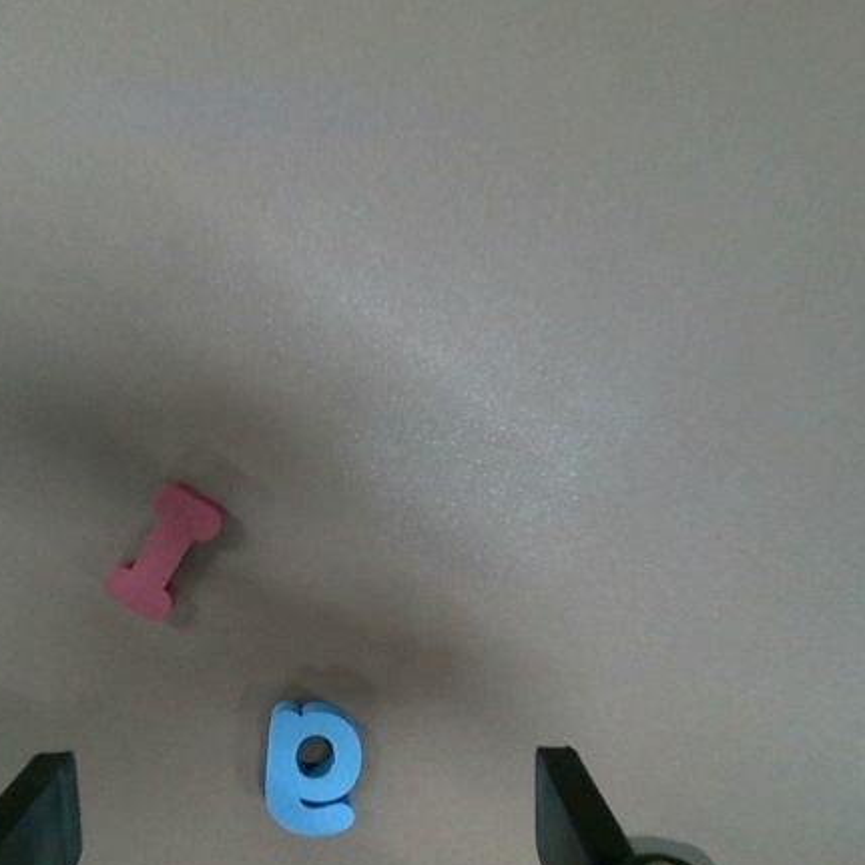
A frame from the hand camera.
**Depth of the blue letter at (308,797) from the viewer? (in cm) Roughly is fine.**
19 centimetres

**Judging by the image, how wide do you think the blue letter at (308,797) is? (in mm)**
23 millimetres

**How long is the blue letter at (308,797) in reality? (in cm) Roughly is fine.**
3 centimetres

